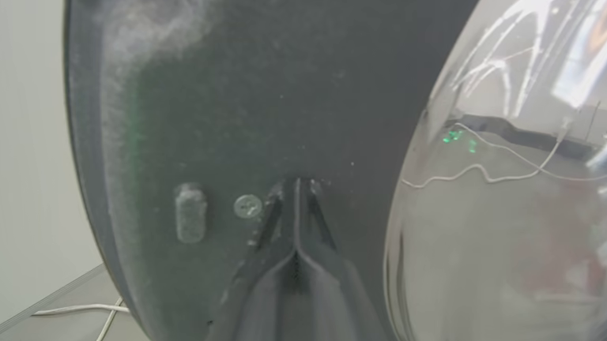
Depth to point (24, 329), please. Use mm. A rough figure will do.
=> 767mm.
What's the depth to point (55, 251)? Use mm. A rough figure will do.
=> 731mm.
I need the actual distance from point (40, 324) to point (66, 259), not the on-screen one. Use mm. A rough figure will do.
=> 151mm.
Can you tell if point (66, 259) is more than 600mm away from the camera? Write 1 for yes and 0 for no.
=> 1
